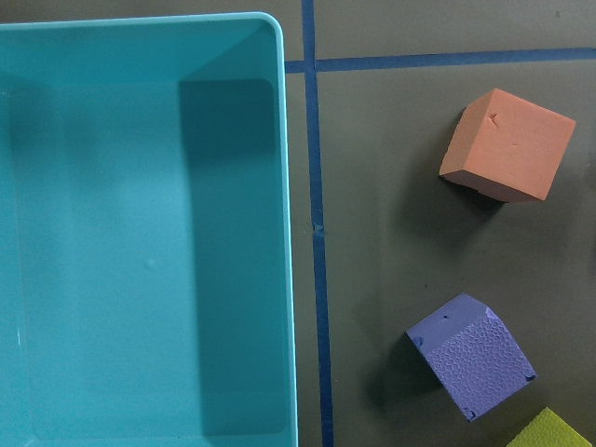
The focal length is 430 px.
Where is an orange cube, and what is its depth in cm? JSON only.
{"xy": [507, 144], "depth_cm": 30.2}
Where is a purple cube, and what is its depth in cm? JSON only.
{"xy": [464, 342], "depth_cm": 30.9}
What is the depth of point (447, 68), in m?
0.356
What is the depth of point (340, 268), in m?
0.365
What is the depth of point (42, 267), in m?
0.362
